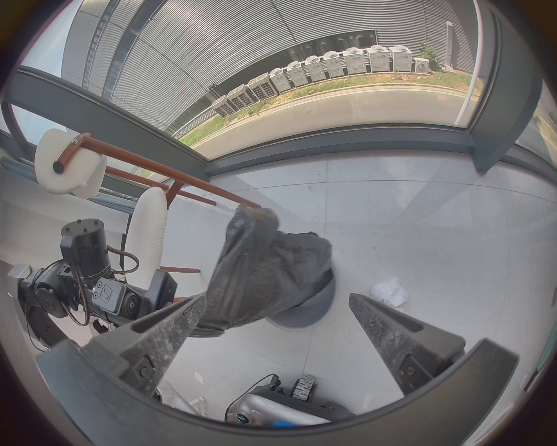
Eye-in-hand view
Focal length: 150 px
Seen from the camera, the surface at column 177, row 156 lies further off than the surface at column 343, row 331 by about 31.0 cm.
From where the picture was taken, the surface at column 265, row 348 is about 55.9 cm away.
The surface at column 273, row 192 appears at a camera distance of 69.9 cm.
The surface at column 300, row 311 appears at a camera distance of 31.8 cm.
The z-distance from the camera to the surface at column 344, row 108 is 44.4 cm.
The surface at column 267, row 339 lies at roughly 56.4 cm from the camera.
